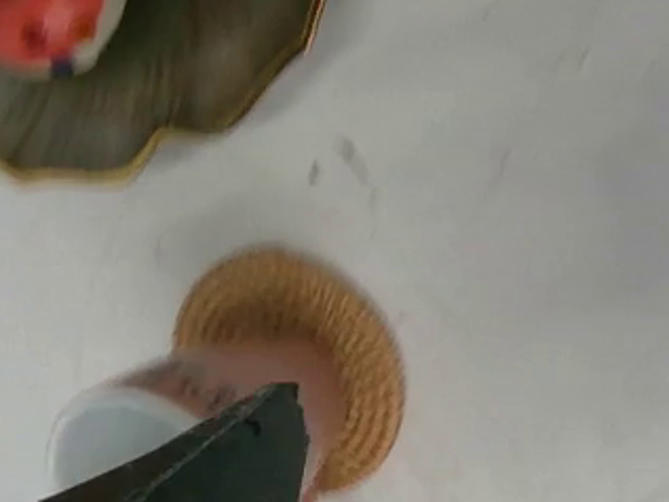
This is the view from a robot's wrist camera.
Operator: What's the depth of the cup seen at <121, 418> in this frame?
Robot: 28.4 cm
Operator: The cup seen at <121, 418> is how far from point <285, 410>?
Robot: 15.5 cm
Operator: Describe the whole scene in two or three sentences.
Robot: A pinkish cup with a white interior sits on a round, tan woven coaster on a pale surface, with a dark gripper part in front of it at the bottom. At the top left is part of a dark dish with a wavy gold rim, holding a red and white object. The picture is somewhat blurry.
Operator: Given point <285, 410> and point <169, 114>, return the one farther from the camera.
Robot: Point <169, 114>
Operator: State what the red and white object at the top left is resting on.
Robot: A dark dish with a wavy gold rim
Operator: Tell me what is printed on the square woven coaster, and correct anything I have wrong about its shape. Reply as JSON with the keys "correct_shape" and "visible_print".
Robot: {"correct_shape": "round", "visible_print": null}
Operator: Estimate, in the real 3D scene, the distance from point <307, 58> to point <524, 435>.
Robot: 15.6 cm
